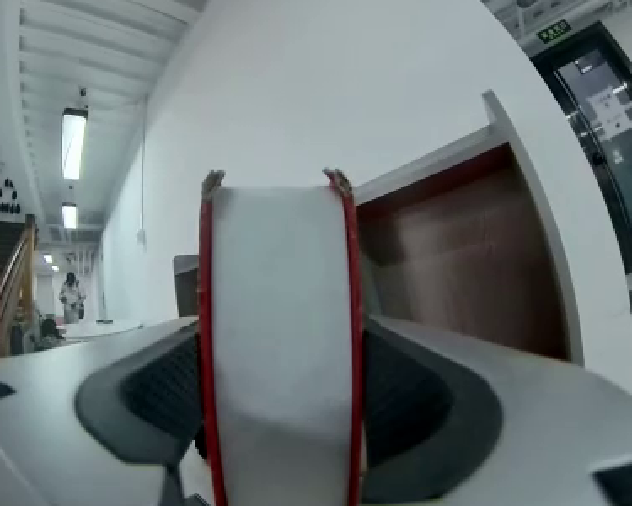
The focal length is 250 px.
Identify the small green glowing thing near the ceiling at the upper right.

It looks like an exit sign.

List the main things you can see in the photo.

Gripper fingers, a red-edged white object, a white wall with a brown recess, ceiling lights, a dark-framed door, a person in the background

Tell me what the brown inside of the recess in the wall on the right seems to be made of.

Possibly cardboard or wood

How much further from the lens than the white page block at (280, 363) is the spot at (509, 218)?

22.1 centimetres

